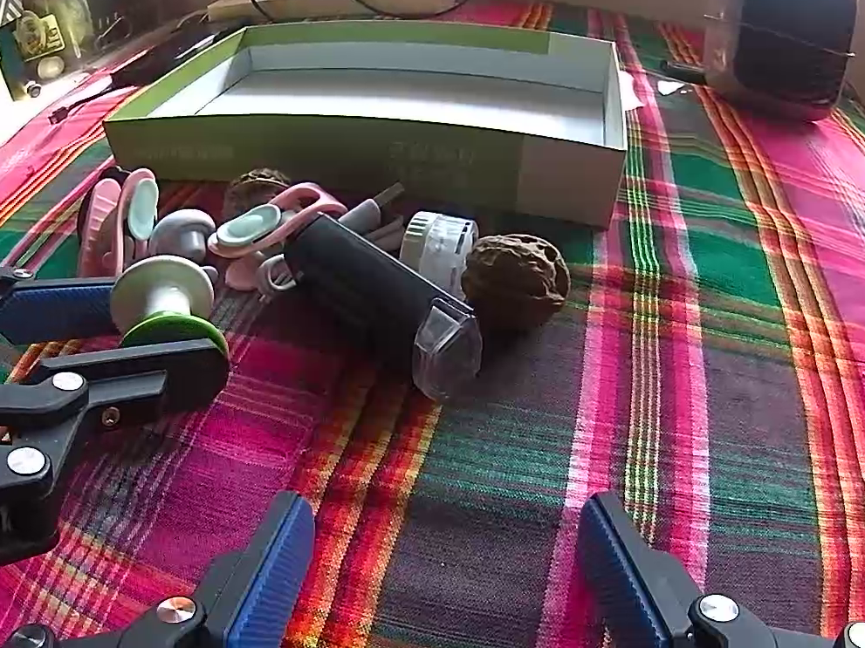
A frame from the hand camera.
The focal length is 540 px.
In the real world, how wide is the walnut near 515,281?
3.2 cm
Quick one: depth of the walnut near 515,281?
14.9 cm
